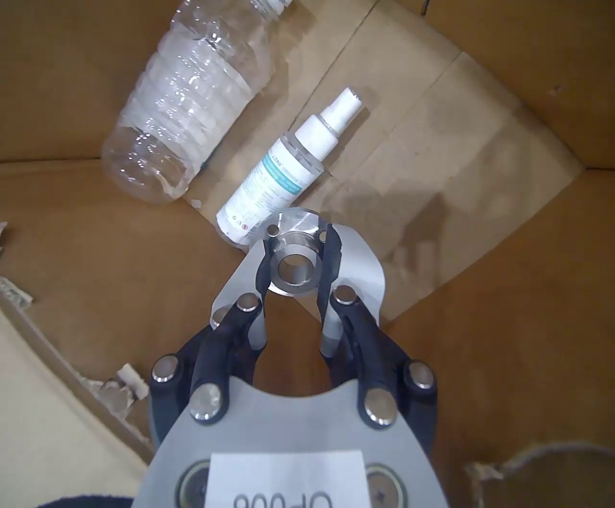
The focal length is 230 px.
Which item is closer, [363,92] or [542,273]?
[542,273]

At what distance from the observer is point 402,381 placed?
66 millimetres

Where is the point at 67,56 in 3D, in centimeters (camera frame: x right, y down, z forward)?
(-13.8, -11.6, 12.4)

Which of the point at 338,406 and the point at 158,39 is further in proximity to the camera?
the point at 158,39

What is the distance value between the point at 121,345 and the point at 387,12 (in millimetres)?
248

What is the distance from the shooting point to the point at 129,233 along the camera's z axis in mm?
162

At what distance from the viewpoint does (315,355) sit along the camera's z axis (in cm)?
18.8

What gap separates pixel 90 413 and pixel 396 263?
0.647 ft

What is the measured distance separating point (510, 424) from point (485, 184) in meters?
0.14

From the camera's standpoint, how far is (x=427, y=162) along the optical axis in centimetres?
15.2

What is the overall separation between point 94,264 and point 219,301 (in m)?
0.10

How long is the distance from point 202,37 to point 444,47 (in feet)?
0.49

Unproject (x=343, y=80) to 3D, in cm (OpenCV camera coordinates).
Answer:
(3.3, -11.5, 15.5)

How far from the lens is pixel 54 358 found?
9.6 centimetres

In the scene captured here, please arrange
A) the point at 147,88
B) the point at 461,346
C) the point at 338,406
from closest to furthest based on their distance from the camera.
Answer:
the point at 338,406 → the point at 461,346 → the point at 147,88

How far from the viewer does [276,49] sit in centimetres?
16.1

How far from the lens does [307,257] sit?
122 mm

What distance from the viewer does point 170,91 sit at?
14.7 centimetres

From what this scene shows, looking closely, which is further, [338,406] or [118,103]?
[118,103]

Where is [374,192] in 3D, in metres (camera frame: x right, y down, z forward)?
(0.058, -0.040, 0.170)

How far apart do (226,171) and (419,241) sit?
17.2 centimetres

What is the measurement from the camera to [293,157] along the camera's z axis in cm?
15.1

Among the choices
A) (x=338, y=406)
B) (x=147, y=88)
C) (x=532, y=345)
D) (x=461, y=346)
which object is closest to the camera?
(x=338, y=406)
